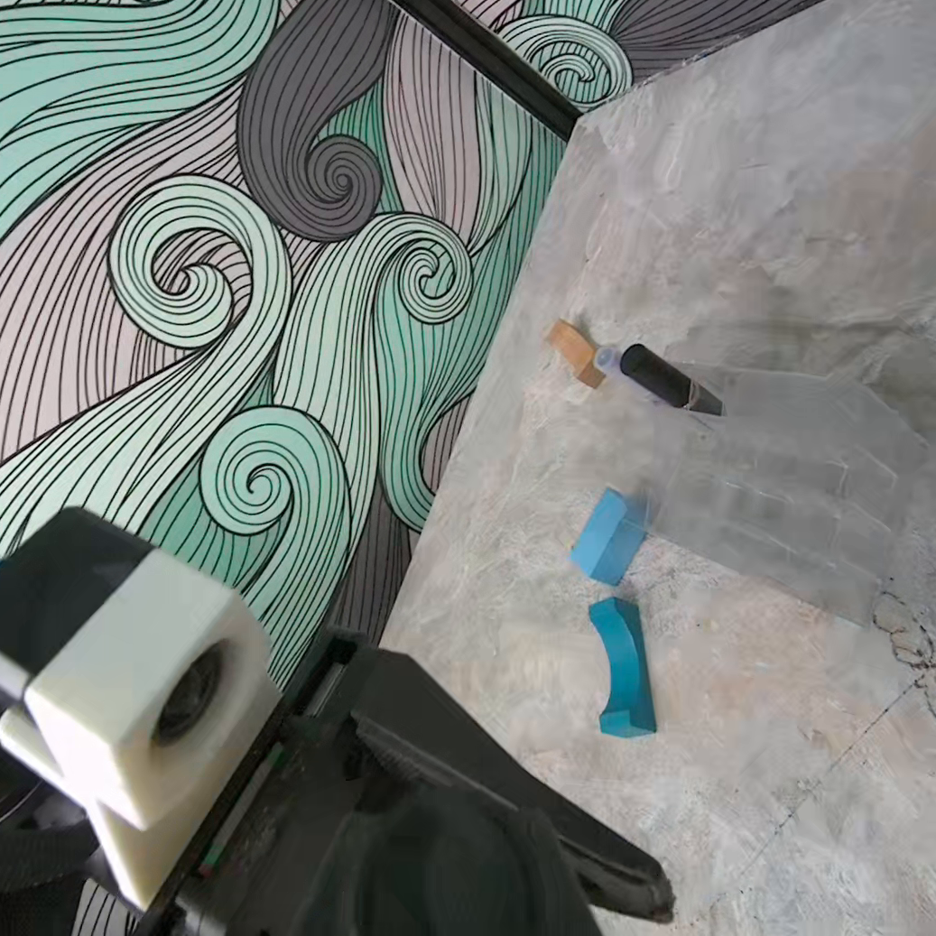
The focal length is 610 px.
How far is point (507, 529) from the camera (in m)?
0.551
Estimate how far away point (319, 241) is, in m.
0.655
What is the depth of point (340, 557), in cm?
68.8
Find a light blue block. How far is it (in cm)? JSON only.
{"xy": [611, 539], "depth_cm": 41.7}
